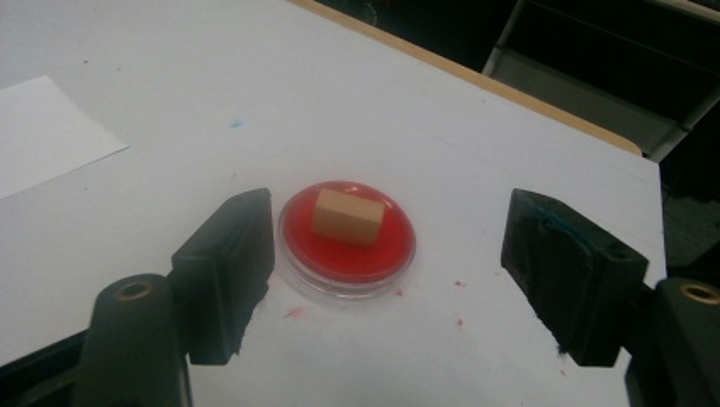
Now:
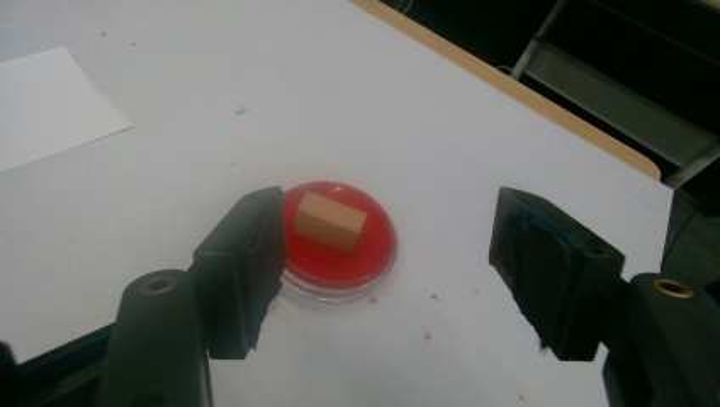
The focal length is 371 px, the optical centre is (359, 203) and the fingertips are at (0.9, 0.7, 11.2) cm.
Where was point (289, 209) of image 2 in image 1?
[302, 209]
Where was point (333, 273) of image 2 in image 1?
[353, 268]
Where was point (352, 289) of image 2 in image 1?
[373, 283]
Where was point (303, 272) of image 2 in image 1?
[321, 268]
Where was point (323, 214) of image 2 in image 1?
[341, 208]
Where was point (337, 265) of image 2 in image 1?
[356, 259]
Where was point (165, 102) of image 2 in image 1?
[158, 121]
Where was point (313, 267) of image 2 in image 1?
[331, 262]
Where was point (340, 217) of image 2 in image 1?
[359, 210]
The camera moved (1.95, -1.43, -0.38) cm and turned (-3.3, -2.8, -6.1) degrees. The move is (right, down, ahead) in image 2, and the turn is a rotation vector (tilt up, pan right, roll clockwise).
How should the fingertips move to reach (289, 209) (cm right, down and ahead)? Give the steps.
In image 1: (302, 209)
Lens distortion: small
Corrected for the turn = (302, 209) rotated by (3.3, 2.8, 6.1) degrees = (321, 183)
Shift in x = 321 - 289 = 32 px
Pixels from centre = 321 - 359 = -38 px
Depth = (focal length × move right - pixels from centre × move ahead) / shift = (371 × 1.95 - (-38) × (-0.38)) / 32 = (723.45 - 14.44) / 32 = 709.01 / 32 = 22.2 cm
Right of the camera = (x - centre x) × depth / focal length = (289 - 359) × 22.2 / 371 = -4.2 cm
Down from the camera = (y - centre y) × depth / focal length = (209 - 203) × 22.2 / 371 = 0.4 cm
Offset = (right, down, depth) - fingertips = (-4.2, 0.4, 22.2) - (0.9, 0.7, 11.2) = (-5.1, -0.3, 11.0) cm
Between the fingers? no
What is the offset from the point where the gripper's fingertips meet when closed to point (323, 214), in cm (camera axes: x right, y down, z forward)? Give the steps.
In image 1: (341, 208)
Lens distortion: small
Corrected for the turn = (341, 208) rotated by (3.3, 2.8, 6.1) degrees = (360, 186)
Shift in x = 360 - 323 = 37 px
Pixels from centre = 360 - 359 = 1 px
Depth = (focal length × move right - pixels from centre × move ahead) / shift = (371 × 1.95 - 1 × (-0.38)) / 37 = (723.45 - (-0.38)) / 37 = 723.83 / 37 = 19.6 cm
Right of the camera = (x - centre x) × depth / focal length = (323 - 359) × 19.6 / 371 = -1.9 cm
Down from the camera = (y - centre y) × depth / focal length = (214 - 203) × 19.6 / 371 = 0.6 cm
Offset = (right, down, depth) - fingertips = (-1.9, 0.6, 19.6) - (0.9, 0.7, 11.2) = (-2.8, -0.1, 8.4) cm
Between the fingers? no
